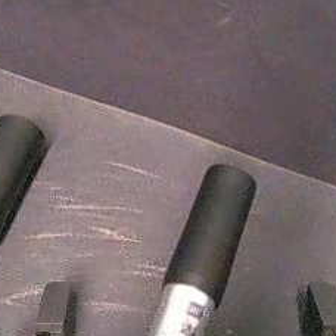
Query: Compare the depth of the surface at 180,242 and the surface at 37,121; which is closer to the camera?
Options: the surface at 37,121 | the surface at 180,242
Result: the surface at 180,242
Query: Compare the depth of the surface at 105,274 and the surface at 320,55; which is closer to the camera?
Options: the surface at 105,274 | the surface at 320,55
Result: the surface at 105,274
Query: Compare the depth of the surface at 53,183 and the surface at 209,263; which is closer to the camera?
Options: the surface at 53,183 | the surface at 209,263
Result: the surface at 209,263
Query: So how far is the surface at 37,121 from the surface at 209,263?
Options: 9.6 cm | 18.9 cm
Result: 9.6 cm
Query: How far off is the surface at 140,248 from whoever took this picture?
Options: 20.4 cm | 8.4 cm | 13.1 cm
Result: 20.4 cm
Query: Q: distance between the surface at 53,183 and the surface at 180,242?
Options: 3.0 cm | 5.7 cm
Result: 5.7 cm
